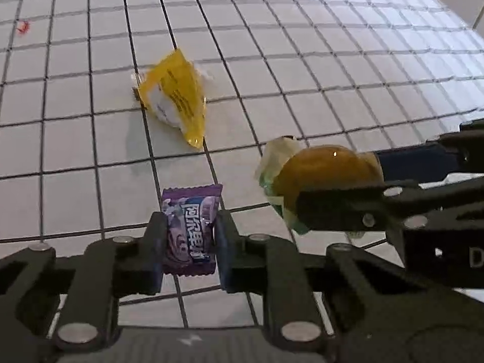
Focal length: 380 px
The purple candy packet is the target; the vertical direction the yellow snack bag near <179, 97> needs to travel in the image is down.
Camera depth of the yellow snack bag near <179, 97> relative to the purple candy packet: farther.
